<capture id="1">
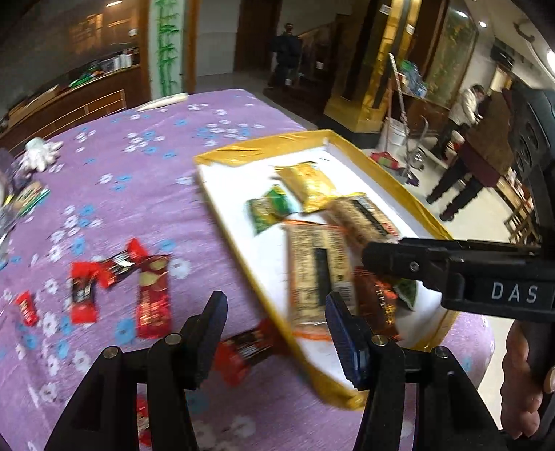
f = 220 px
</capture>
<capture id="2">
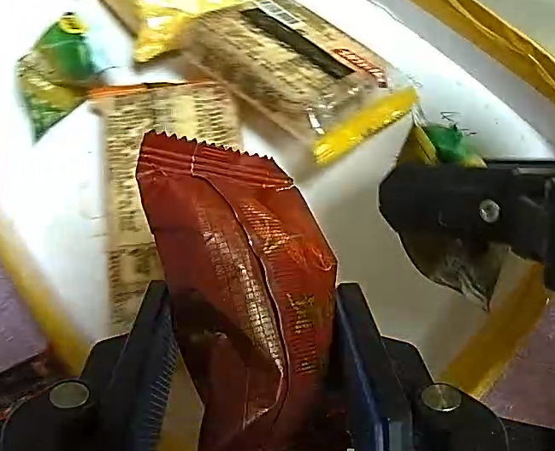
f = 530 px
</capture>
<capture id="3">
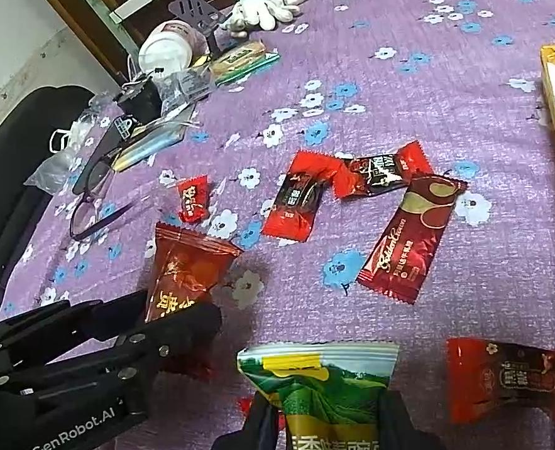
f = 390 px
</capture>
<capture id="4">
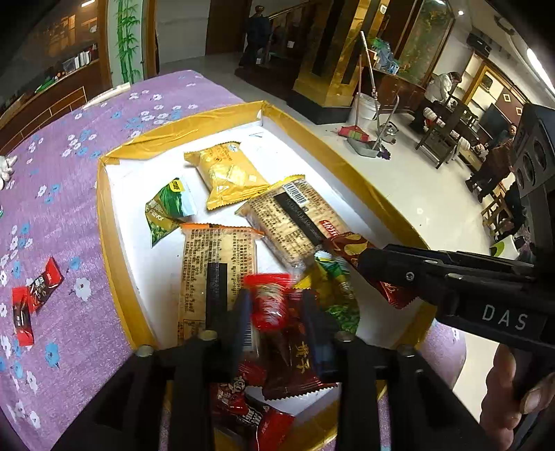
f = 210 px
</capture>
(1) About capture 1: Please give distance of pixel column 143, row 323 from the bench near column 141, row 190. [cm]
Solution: around 19.2 cm
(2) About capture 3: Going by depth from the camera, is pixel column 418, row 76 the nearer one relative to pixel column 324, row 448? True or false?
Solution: false
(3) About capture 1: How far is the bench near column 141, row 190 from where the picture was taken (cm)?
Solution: around 27.0 cm
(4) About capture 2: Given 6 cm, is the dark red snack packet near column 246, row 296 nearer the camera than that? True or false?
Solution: false
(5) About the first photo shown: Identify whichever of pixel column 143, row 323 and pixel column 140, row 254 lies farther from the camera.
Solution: pixel column 140, row 254
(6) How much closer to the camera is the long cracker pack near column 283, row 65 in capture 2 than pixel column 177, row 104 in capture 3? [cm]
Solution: 25.3 cm
